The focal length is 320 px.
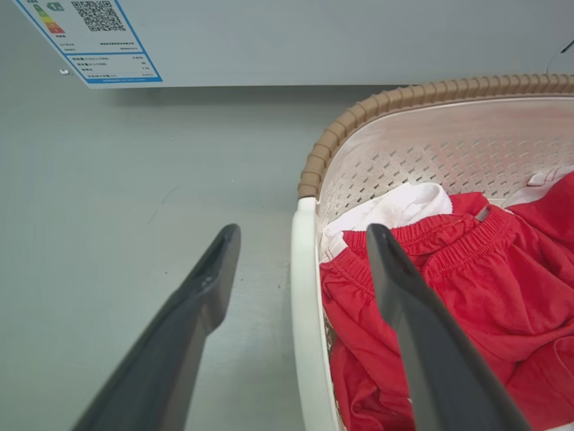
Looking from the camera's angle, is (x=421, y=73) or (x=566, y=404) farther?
(x=421, y=73)

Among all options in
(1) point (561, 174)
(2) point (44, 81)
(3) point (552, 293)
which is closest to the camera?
(3) point (552, 293)

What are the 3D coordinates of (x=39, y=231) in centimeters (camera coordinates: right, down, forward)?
(-22.3, 1.4, 28.6)

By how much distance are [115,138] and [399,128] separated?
0.272 meters

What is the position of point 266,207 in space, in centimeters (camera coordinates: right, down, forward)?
(-1.8, -0.7, 29.8)

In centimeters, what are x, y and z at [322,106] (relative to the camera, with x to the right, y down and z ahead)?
(3.7, -11.5, 33.0)

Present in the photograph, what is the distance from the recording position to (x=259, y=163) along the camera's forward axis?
0.312m

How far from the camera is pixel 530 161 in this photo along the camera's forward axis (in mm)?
225

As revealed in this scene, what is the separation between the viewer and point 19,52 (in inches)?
13.30

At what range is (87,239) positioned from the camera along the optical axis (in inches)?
11.25

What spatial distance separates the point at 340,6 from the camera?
21.5 centimetres

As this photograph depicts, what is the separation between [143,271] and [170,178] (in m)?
0.090

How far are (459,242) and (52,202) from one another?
0.351 m

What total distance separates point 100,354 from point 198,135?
214 millimetres

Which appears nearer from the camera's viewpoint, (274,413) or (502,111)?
(502,111)

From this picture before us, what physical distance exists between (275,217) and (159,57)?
0.527 feet

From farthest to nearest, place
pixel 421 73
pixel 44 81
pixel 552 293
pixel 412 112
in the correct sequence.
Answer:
pixel 44 81 > pixel 421 73 > pixel 552 293 > pixel 412 112

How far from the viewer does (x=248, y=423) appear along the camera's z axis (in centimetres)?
24.5

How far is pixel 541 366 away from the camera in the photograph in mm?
198

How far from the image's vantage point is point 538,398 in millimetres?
196

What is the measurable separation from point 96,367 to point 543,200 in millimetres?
397

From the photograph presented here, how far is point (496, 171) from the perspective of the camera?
0.235 meters
